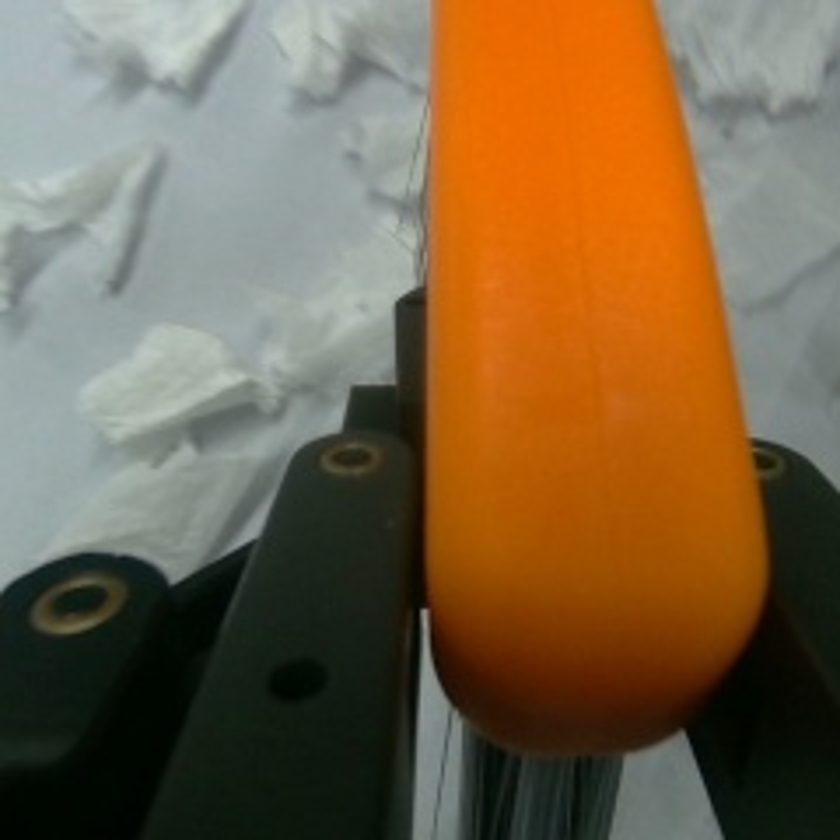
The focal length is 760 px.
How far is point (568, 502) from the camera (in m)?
0.064
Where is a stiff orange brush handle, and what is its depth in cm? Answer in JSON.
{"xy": [596, 516], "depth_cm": 6.4}
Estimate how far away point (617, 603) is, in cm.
6.2
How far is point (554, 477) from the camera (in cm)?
6.5
